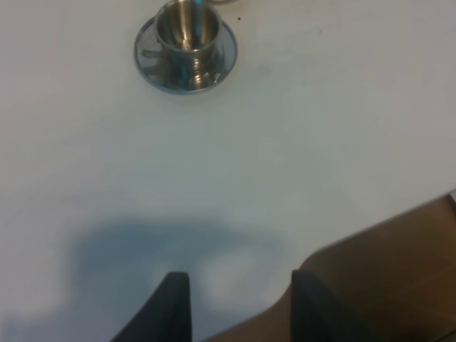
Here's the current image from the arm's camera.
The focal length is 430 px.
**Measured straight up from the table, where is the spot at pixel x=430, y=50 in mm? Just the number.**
0

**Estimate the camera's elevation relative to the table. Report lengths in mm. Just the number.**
333

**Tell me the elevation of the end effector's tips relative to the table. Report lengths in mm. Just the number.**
207

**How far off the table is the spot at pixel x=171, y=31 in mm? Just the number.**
36

